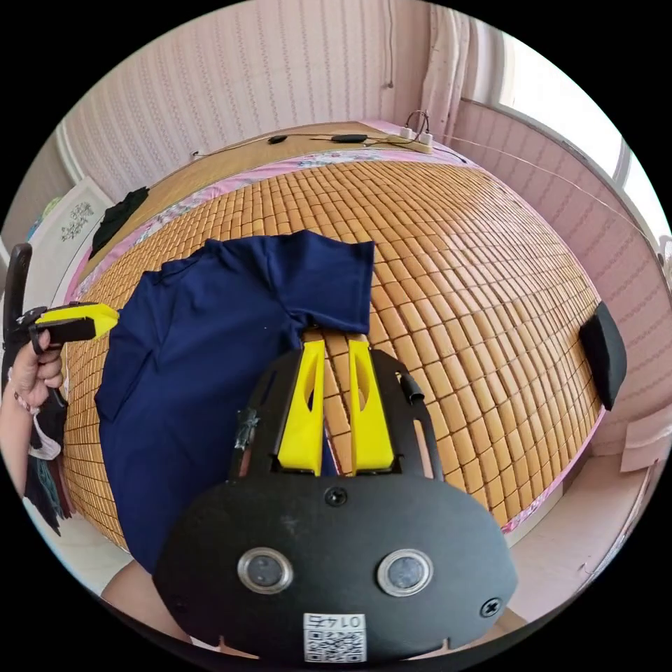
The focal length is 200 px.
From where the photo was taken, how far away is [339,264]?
0.262 meters

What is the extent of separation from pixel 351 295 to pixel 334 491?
0.220 metres

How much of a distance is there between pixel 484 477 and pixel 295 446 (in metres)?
0.231

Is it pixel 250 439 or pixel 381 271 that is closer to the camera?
pixel 250 439

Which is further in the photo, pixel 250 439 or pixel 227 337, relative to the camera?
pixel 227 337

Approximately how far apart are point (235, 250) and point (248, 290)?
94 mm

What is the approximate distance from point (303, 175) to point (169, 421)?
23.93 inches

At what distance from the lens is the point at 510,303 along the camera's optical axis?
0.231 meters

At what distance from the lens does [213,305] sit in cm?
25.3

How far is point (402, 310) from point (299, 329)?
12.7 cm

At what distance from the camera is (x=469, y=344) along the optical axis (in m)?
0.210

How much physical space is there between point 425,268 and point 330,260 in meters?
0.139

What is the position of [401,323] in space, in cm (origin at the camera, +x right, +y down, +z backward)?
(7.6, -2.2, -22.4)

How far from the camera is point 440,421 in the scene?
0.180 m

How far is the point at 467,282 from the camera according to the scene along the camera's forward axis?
9.69 inches

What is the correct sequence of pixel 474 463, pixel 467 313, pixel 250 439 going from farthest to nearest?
pixel 467 313, pixel 474 463, pixel 250 439

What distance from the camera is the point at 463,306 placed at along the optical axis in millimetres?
229

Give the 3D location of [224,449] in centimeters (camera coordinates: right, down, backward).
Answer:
(-12.3, 11.6, -17.5)

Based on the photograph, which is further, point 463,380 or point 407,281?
point 407,281

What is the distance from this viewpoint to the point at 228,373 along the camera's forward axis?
0.208 m

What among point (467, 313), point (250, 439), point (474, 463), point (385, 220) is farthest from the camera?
point (385, 220)

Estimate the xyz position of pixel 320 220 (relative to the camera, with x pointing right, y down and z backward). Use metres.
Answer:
(-0.031, -0.220, -0.316)

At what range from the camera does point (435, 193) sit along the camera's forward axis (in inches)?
13.89
